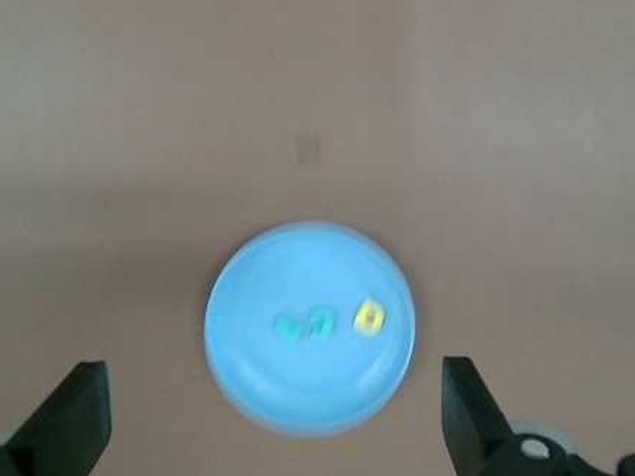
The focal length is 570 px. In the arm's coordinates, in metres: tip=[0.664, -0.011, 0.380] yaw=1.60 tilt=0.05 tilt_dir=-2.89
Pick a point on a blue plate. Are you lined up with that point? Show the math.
Blue plate: at (308, 331)
Going straight down, the gripper lands at: (309, 205)
Error right in the picture ≈ -0.004 m
Error up in the picture ≈ -0.124 m
Picture right, in the arm's axes = (cos(yaw), sin(yaw)) = (cos(1.60), sin(1.60)) = (-0.029, 1.000)
Picture up, in the arm's axes = (-sin(yaw), cos(yaw)) = (-1.000, -0.029)
Move = error right × picture right + error up × picture up = -0.004 × (-0.029, 1.000) + (-0.124) × (-1.000, -0.029) = (0.124, 0.000) m
New position = tip + move = (0.664, -0.011) + (0.124, 0.000) = (0.788, -0.011) m
Length of the move = √(0.124² + 0.000²) = 0.124 m
Lined up (within 0.02 m)? 0.124 ≥ 0.02, so no
